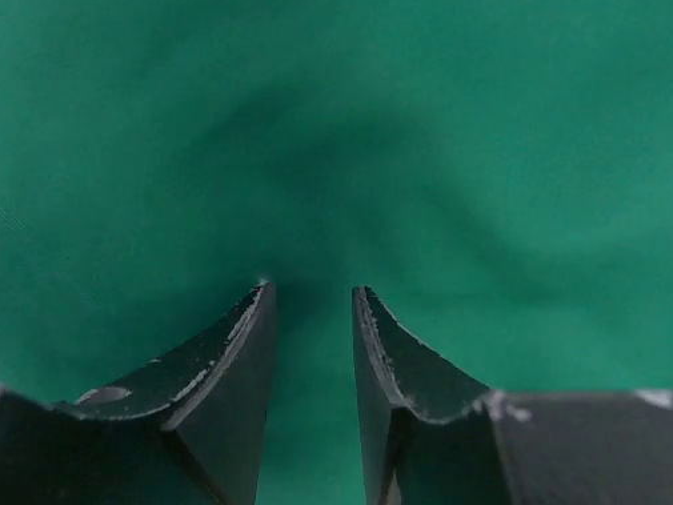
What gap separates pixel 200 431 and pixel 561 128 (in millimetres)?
145

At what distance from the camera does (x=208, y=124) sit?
5.59 inches

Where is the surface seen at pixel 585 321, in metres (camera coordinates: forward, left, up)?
(0.197, -0.094, -0.026)

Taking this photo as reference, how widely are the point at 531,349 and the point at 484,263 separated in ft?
0.143

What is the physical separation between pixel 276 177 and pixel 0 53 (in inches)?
2.95

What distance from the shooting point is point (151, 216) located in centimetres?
14.9

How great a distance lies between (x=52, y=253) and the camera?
0.490ft

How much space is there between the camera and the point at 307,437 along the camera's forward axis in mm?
186

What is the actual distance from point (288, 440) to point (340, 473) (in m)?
0.026

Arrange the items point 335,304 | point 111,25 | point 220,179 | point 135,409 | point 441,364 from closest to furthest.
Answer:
1. point 135,409
2. point 441,364
3. point 111,25
4. point 220,179
5. point 335,304

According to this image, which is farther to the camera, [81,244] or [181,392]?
[81,244]

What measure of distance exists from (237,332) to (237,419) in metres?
0.018

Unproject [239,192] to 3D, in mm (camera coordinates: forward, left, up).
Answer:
(152, 28, 17)

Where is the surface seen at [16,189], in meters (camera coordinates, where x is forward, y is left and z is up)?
(0.138, 0.086, 0.017)

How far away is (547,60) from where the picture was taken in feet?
0.507

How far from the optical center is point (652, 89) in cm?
16.6

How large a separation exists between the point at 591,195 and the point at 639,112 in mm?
30

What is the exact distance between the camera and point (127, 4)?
125 millimetres

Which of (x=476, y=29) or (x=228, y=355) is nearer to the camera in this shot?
(x=228, y=355)

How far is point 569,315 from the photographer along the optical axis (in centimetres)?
19.4

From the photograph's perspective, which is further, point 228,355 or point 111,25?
point 111,25

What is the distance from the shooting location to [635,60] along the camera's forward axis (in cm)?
16.1

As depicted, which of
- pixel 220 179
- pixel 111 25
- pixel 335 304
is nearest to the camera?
pixel 111 25
